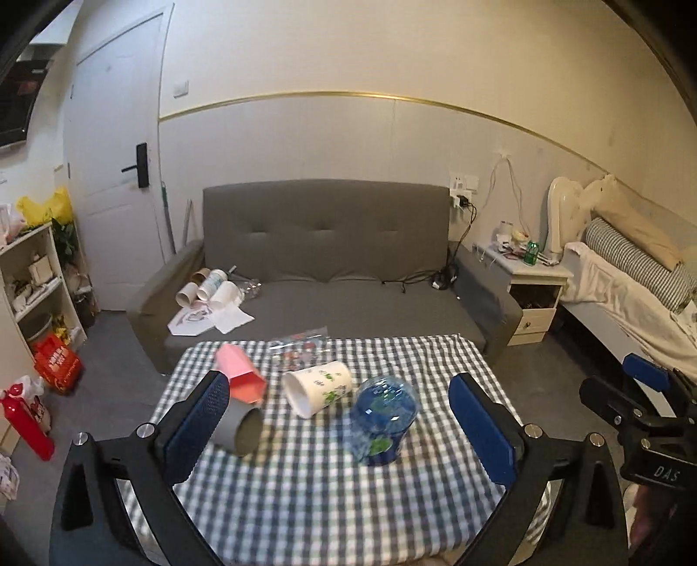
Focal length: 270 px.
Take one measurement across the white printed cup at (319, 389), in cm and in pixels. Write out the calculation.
Actual span ≈ 6.0 cm
Edge pixels: (314, 366), (323, 408)
Apparent span = √((323 − 314)² + (408 − 366)²) = 43 px
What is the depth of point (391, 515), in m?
0.227
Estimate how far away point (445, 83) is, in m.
0.910
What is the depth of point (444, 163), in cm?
112.5
